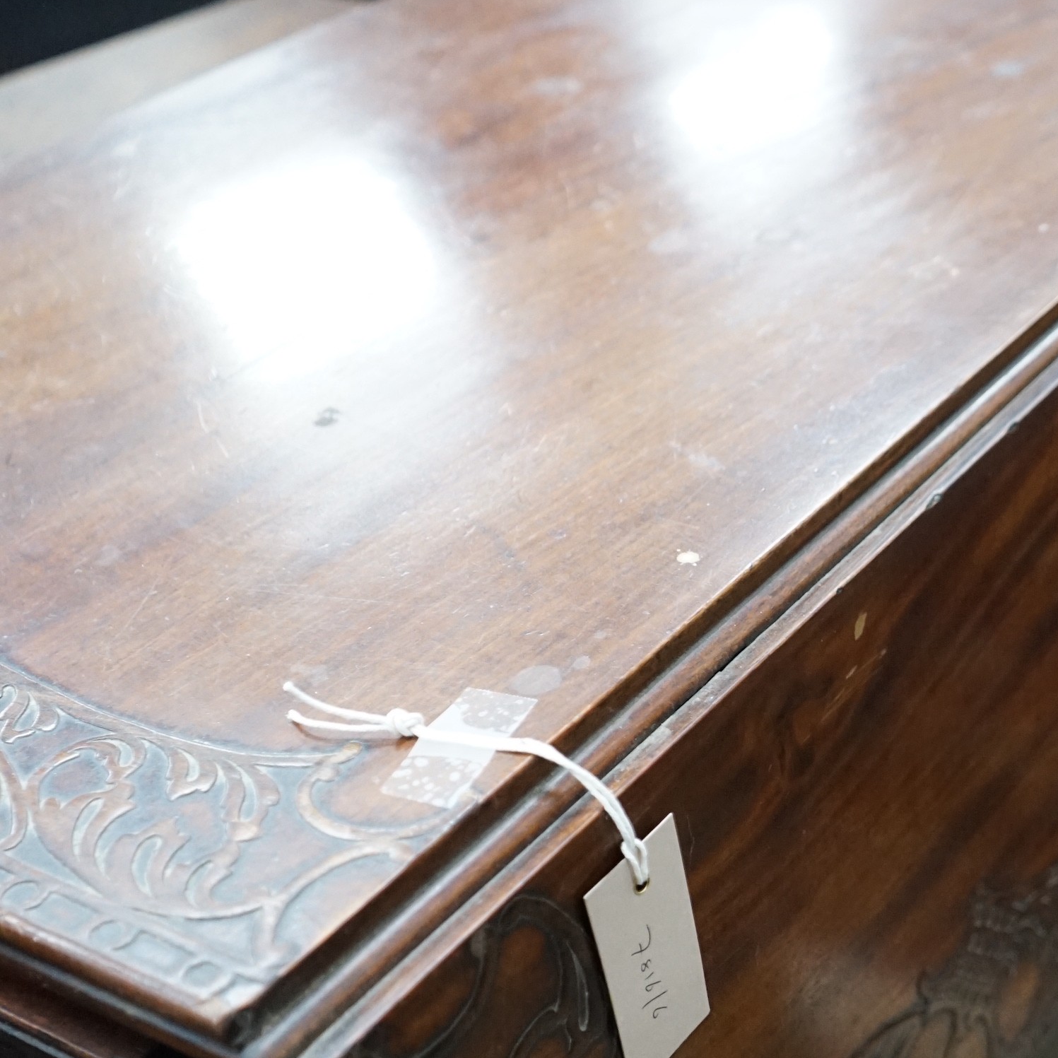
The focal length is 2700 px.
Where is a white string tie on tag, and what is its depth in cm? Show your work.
Location: (466, 740)
Edges: (282, 686), (640, 842)
Size in pixels = √((640 − 282)² + (842 − 686)²) = 391 px
True size ≈ 13.2 cm
Distance from the camera = focal length × true size ÷ size in pixels = 2700 × 13.2 ÷ 391 = 91.2 cm
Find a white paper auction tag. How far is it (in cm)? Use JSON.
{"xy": [650, 955], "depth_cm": 92.8}
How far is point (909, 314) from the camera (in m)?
1.09
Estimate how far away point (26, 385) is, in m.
1.08
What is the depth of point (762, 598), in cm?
96.3
